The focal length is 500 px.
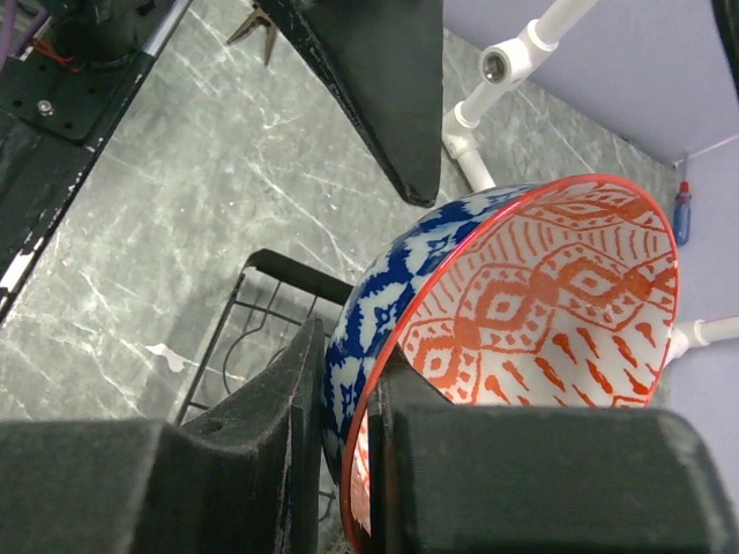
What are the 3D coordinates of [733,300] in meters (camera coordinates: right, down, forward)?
(0.459, 0.030, 0.622)

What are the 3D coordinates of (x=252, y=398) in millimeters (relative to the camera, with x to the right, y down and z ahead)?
(-21, 21, 89)

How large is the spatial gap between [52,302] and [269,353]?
0.18 metres

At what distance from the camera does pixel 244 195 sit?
48.1 cm

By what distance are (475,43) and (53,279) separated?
1.890 ft

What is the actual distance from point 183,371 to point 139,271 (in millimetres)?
92

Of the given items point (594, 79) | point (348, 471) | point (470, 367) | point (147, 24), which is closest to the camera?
point (348, 471)

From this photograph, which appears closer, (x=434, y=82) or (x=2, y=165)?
(x=434, y=82)

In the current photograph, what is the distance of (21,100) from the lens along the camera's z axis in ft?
1.36

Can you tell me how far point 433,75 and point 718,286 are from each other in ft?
2.17

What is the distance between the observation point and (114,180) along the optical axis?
437 millimetres

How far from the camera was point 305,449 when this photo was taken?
3.35 inches

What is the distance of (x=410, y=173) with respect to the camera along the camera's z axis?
149mm

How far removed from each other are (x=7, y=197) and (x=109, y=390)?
0.17m

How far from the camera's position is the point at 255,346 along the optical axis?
0.45 meters

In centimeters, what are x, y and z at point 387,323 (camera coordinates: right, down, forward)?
(0.3, 0.9, 9.5)

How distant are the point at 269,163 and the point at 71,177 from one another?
0.571 feet

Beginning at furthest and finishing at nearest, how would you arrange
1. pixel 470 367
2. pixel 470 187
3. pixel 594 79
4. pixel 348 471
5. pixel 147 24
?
1. pixel 594 79
2. pixel 470 187
3. pixel 147 24
4. pixel 470 367
5. pixel 348 471

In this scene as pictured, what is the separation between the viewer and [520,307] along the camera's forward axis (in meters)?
0.17

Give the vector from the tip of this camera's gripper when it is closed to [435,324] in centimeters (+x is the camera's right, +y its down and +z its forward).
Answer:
(2.6, -0.2, 1.4)

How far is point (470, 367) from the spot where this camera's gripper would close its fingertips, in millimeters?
50

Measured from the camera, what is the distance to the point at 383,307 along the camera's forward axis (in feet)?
0.32

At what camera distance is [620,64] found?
654mm

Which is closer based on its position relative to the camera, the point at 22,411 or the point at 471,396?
the point at 471,396

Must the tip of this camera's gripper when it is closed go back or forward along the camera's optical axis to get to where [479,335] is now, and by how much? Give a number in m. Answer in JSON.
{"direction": "forward", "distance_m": 0.024}

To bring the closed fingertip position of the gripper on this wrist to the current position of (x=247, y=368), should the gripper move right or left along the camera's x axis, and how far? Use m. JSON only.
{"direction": "left", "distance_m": 0.102}

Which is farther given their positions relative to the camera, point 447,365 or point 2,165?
point 2,165
